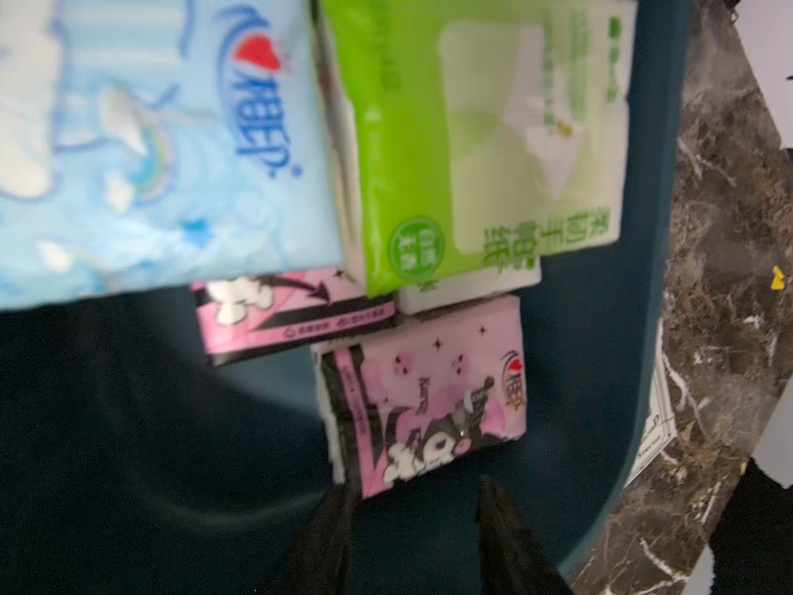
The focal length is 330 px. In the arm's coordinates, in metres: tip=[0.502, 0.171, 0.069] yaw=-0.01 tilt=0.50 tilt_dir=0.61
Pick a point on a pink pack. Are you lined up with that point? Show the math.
Pink pack: pixel (424, 407)
Going straight down, the gripper lands at: (396, 466)
Error right in the picture ≈ 0.010 m
Error up in the picture ≈ 0.016 m
Picture right, in the arm's axes = (cos(yaw), sin(yaw)) = (cos(-0.01), sin(-0.01)) = (1.000, -0.010)
Picture up, in the arm's axes = (-sin(yaw), cos(yaw)) = (0.010, 1.000)
Move = error right × picture right + error up × picture up = 0.010 × (1.000, -0.010) + 0.016 × (0.010, 1.000) = (0.010, 0.016) m
Target = tip + move = (0.502, 0.171) + (0.010, 0.016) = (0.512, 0.187) m
Length of the move = √(0.010² + 0.016²) = 0.019 m
Lined up (within 0.02 m)? 0.019 < 0.02, so yes
